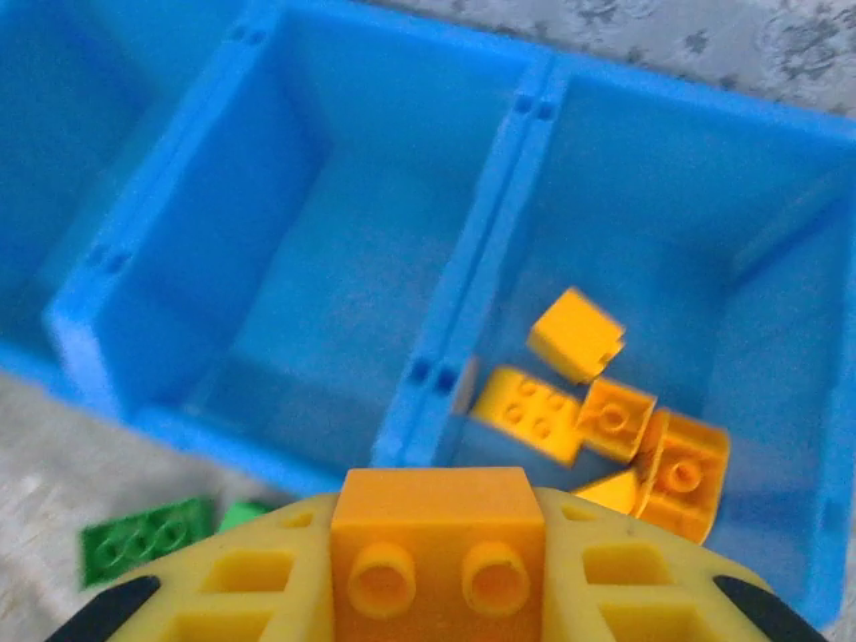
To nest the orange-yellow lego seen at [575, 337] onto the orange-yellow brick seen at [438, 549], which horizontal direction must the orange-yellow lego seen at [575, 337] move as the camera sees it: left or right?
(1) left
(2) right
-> (1) left
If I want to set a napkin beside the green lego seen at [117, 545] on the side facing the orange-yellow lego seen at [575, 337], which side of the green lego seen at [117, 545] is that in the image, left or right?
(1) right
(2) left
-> (1) right
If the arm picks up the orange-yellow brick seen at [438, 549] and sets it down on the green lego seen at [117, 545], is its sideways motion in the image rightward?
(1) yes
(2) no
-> (2) no
